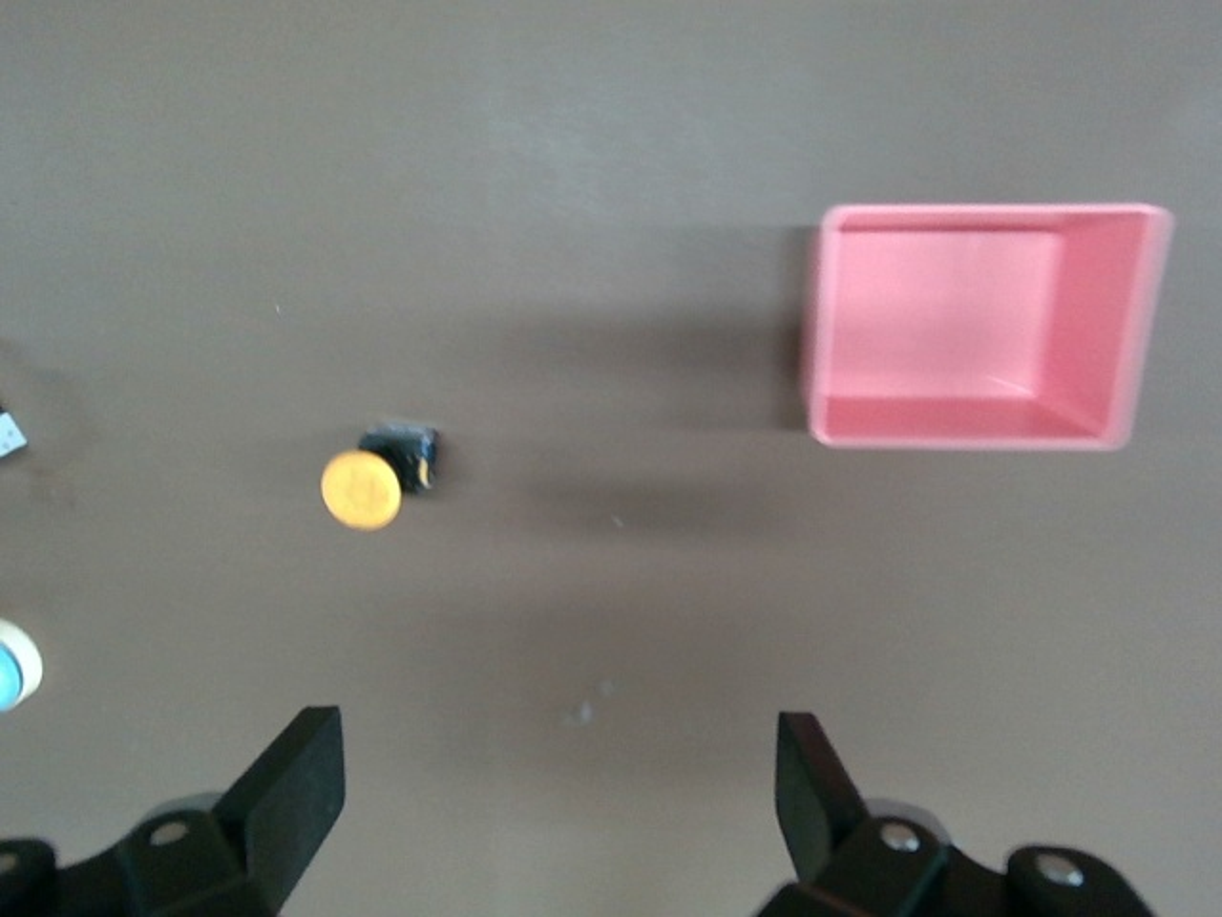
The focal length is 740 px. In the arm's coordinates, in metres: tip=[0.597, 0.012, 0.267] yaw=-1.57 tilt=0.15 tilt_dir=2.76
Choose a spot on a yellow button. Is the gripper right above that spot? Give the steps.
Yellow button: at (363, 495)
Spot straight below the gripper: (619, 442)
Error right in the image ≈ -0.123 m
Error up in the image ≈ -0.008 m
Image right, in the arm's axes = (cos(yaw), sin(yaw)) = (cos(-1.57), sin(-1.57)) = (0.001, -1.000)
Image up, in the arm's axes = (-sin(yaw), cos(yaw)) = (1.000, 0.001)
Move = error right * image right + error up * image up = -0.123 * (0.001, -1.000) + (-0.008) * (1.000, 0.001) = (-0.008, 0.123) m
Goal = tip + move = (0.597, 0.012) + (-0.008, 0.123) = (0.589, 0.135) m
Length of the move = sqrt((-0.008)^2 + 0.123^2) = 0.123 m
Lined up (within 0.02 m)? 0.123 >= 0.02, so no
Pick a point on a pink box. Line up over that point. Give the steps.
Pink box: at (974, 325)
Spot straight below the gripper: (619, 442)
Error right in the image ≈ 0.195 m
Error up in the image ≈ 0.067 m
Image right, in the arm's axes = (cos(yaw), sin(yaw)) = (cos(-1.57), sin(-1.57)) = (0.001, -1.000)
Image up, in the arm's axes = (-sin(yaw), cos(yaw)) = (1.000, 0.001)
Move = error right * image right + error up * image up = 0.195 * (0.001, -1.000) + 0.067 * (1.000, 0.001) = (0.067, -0.195) m
Goal = tip + move = (0.597, 0.012) + (0.067, -0.195) = (0.664, -0.183) m
Length of the move = sqrt(0.067^2 + (-0.195)^2) = 0.206 m
Lined up already (within 0.02 m)? 0.206 >= 0.02, so no
